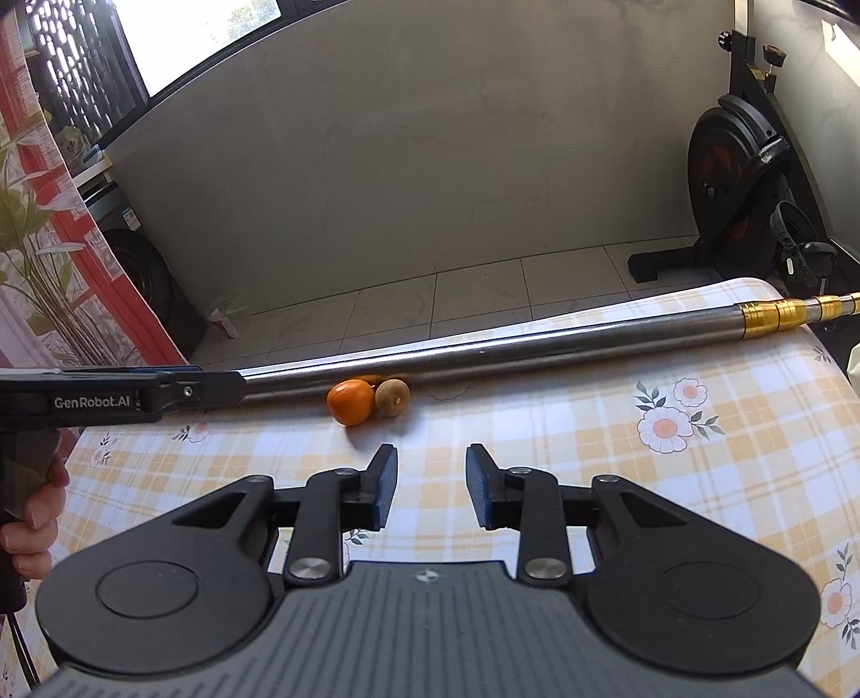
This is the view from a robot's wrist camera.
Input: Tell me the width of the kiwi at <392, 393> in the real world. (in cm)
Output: I'd put it at 2.6 centimetres.
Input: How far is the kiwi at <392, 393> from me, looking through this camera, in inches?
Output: I'd say 12.0 inches.
